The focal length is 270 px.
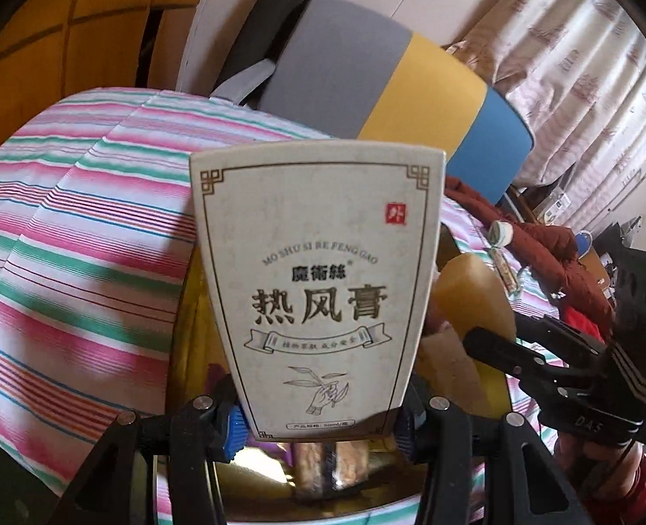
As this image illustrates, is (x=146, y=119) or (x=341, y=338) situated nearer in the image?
(x=341, y=338)

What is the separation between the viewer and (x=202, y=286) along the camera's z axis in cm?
18.9

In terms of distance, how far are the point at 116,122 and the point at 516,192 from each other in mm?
1708

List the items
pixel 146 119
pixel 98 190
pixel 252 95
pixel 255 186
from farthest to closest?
pixel 252 95, pixel 146 119, pixel 98 190, pixel 255 186

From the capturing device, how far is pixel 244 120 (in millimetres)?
373

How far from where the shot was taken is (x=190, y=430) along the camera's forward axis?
0.058m

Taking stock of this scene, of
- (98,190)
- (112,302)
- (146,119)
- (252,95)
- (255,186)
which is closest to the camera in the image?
(255,186)

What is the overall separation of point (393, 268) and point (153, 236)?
21.5cm

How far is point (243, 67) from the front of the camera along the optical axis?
2.521ft

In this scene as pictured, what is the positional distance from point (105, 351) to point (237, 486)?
0.407 ft

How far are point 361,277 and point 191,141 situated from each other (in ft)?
1.103

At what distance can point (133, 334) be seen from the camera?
147 mm

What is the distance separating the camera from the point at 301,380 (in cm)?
7.5

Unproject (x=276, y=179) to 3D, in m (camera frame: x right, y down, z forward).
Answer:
(-0.010, -0.017, 0.053)

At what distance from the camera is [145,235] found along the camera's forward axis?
0.196m

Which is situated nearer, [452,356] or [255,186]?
[255,186]

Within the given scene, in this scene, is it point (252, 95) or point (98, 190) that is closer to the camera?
point (98, 190)

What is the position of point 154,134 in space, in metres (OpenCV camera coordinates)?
(-0.223, -0.175, 0.276)

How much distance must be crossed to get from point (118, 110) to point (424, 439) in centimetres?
50.6

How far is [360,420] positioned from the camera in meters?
0.083

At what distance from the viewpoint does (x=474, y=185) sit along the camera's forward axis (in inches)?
40.27

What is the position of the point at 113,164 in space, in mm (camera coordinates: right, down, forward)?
(-236, -117, 222)

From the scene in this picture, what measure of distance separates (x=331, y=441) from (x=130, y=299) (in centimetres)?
16.9
